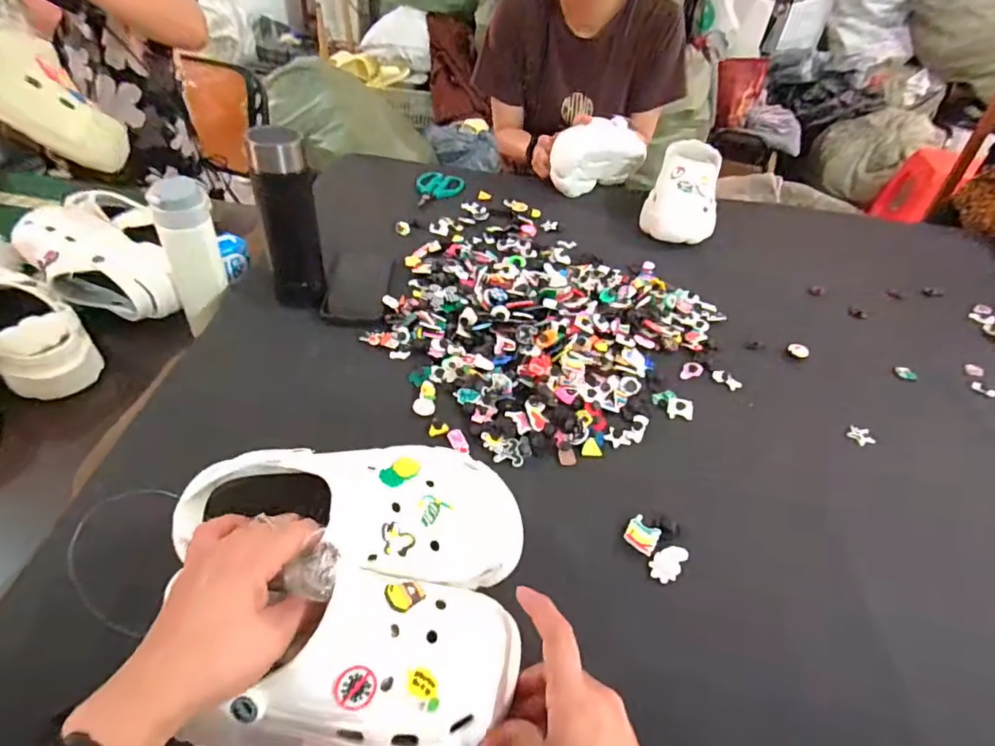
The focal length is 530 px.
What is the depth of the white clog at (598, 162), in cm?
100.2
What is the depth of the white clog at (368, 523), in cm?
39.1
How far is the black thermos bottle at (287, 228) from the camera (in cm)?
62.4
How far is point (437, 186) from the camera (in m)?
0.968
